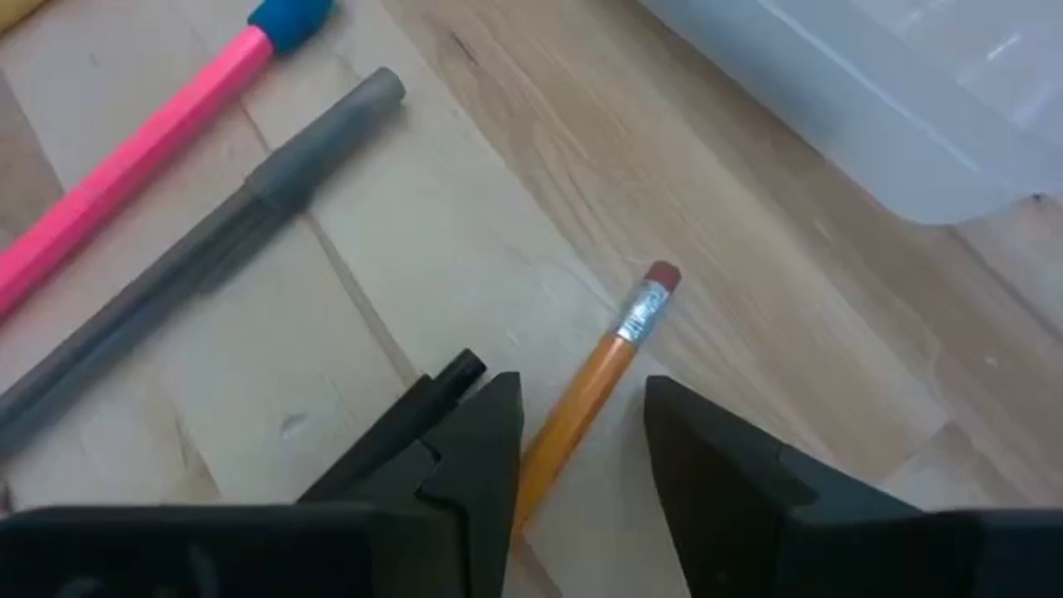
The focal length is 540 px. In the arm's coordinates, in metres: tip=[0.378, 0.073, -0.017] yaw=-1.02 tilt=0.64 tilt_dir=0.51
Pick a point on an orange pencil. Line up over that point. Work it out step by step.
Orange pencil: pixel (602, 381)
Spot straight below the gripper: (584, 394)
Offset right in the picture ≈ 0.003 m
Offset up in the picture ≈ 0.003 m
Picture right, in the arm's axes = (cos(yaw), sin(yaw)) = (cos(-1.02), sin(-1.02)) = (0.523, -0.852)
Picture up, in the arm's axes = (-sin(yaw), cos(yaw)) = (0.852, 0.523)
Move = offset right × picture right + offset up × picture up = 0.003 × (0.523, -0.852) + 0.003 × (0.852, 0.523) = (0.004, -0.001) m
New position = tip + move = (0.378, 0.073) + (0.004, -0.001) = (0.382, 0.072) m
Length of the move = √(0.004² + (-0.001)²) = 0.004 m
Lined up to begin with (within 0.02 m)? 0.004 < 0.02, so yes
